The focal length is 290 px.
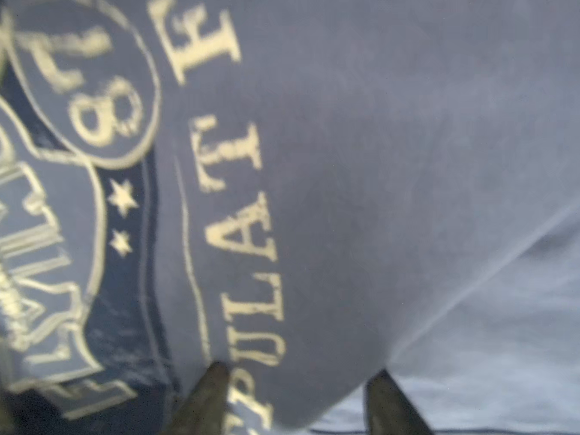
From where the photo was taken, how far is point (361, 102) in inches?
2.71

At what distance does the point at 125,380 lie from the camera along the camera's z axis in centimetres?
9.6

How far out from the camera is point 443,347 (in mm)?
96

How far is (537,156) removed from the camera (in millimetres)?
71

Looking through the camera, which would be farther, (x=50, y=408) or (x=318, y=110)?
(x=50, y=408)

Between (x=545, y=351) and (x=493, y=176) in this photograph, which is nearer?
(x=493, y=176)

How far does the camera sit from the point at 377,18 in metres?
0.064

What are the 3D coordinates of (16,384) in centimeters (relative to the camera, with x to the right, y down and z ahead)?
(-9.4, 5.4, 9.9)

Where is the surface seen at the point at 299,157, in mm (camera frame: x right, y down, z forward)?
(3, -14, 74)

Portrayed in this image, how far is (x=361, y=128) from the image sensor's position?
0.231 ft

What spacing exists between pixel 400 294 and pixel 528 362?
0.176 feet

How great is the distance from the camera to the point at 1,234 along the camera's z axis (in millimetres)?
94

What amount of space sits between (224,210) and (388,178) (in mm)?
44

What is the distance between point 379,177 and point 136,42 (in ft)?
0.221

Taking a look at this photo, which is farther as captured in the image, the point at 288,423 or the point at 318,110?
the point at 288,423

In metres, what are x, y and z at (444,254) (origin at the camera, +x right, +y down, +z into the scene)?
(0.044, 0.010, 0.082)

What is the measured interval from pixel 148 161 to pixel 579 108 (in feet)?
0.351

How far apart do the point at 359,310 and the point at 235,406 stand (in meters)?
0.050

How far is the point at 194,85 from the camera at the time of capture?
0.071m

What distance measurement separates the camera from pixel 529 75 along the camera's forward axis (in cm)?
6.5

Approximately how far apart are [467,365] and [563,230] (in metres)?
0.050
